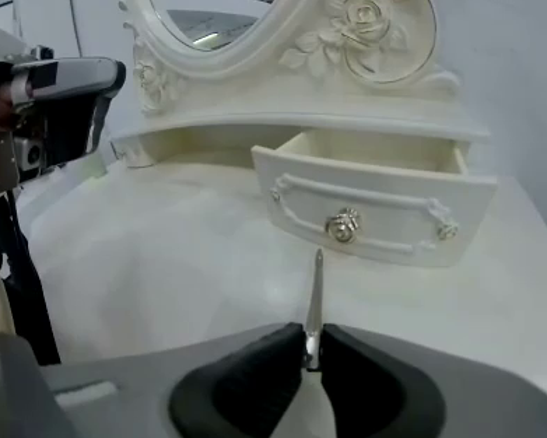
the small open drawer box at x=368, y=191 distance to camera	120 millimetres
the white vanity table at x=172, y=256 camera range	210 millimetres
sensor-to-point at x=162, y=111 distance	495 millimetres
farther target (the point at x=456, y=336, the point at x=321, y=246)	the point at x=321, y=246
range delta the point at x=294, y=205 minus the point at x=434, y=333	67 millimetres
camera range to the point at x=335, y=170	126 millimetres
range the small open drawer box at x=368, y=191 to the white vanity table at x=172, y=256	192 millimetres
